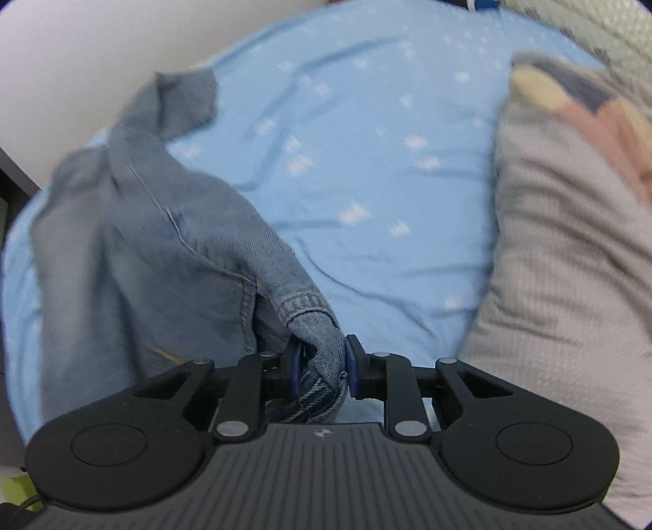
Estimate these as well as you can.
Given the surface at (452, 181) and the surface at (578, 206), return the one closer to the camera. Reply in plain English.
The surface at (578, 206) is closer.
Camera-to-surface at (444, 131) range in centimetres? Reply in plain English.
About 40.1 centimetres from the camera.
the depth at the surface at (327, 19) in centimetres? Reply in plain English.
Its depth is about 66.7 centimetres.
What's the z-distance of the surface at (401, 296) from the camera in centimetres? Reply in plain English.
The surface at (401, 296) sits about 30.3 centimetres away.
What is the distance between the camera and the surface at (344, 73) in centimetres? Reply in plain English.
Looks like 50.3 centimetres.
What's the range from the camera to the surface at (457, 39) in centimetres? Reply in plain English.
The camera is 55.9 centimetres from the surface at (457, 39).
